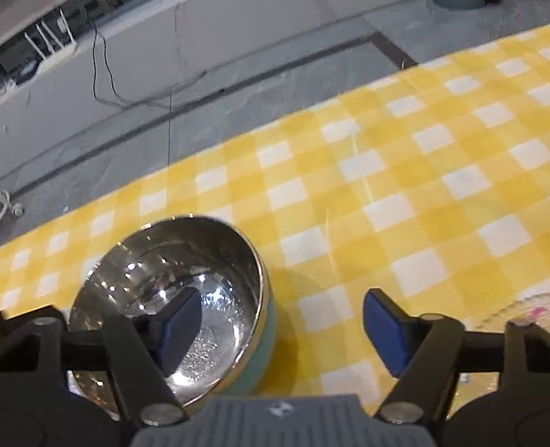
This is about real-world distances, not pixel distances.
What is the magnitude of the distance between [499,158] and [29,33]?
1.741m

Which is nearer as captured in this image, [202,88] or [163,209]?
[163,209]

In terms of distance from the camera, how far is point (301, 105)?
1099mm

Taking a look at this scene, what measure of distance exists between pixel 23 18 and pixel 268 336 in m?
1.771

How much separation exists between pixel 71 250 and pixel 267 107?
876 mm

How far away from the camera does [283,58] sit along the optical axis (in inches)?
51.69

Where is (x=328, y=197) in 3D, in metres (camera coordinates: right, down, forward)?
(0.040, -0.020, 0.306)

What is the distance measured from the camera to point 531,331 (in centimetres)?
8.0

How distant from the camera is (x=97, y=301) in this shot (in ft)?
0.750

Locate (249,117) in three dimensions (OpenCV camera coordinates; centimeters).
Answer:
(-7.5, -30.0, 114.6)

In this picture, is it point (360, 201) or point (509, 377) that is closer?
point (509, 377)

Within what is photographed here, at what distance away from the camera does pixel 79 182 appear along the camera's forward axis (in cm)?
124.9

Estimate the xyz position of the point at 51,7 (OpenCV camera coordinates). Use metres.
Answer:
(-0.917, -0.860, 1.317)

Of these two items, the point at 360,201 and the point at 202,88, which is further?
the point at 202,88

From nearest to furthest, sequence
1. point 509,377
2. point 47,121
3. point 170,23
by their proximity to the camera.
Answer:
point 509,377 → point 170,23 → point 47,121

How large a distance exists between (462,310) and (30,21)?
70.97 inches

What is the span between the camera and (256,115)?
1.140 meters

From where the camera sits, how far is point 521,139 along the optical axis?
0.276 meters

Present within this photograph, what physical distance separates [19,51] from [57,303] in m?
1.593

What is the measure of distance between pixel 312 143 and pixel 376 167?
6.9cm

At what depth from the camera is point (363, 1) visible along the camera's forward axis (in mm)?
1333

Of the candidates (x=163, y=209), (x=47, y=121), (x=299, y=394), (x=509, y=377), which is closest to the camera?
(x=509, y=377)

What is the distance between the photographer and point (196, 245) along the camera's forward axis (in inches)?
9.27
